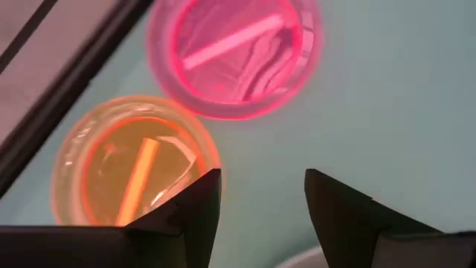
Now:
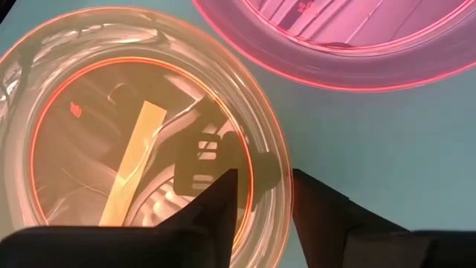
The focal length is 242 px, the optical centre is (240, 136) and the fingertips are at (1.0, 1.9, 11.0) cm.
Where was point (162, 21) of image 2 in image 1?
[150, 99]
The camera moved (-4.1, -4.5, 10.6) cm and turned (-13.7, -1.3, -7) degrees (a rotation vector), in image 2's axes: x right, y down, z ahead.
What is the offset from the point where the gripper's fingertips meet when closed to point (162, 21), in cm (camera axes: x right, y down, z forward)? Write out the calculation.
Same point in image 1: (150, 99)
Lens distortion: small
Without the rotation = (150, 99) rotated by (13.7, 1.3, 7) degrees = (159, 26)
Parallax in y = 26 - 21 = 5 px, too small to triangulate
Depth by eye: about 10.5 cm
Right of the camera = (x - centre x) * depth / focal length = (162 - 240) * 10.5 / 242 = -3.4 cm
Down from the camera = (y - centre y) * depth / focal length = (21 - 136) * 10.5 / 242 = -5.0 cm
Offset = (right, down, depth) - fingertips = (-3.4, -5.0, 10.5) - (1.0, 1.9, 11.0) = (-4.4, -6.9, -0.5) cm
Between the fingers? no
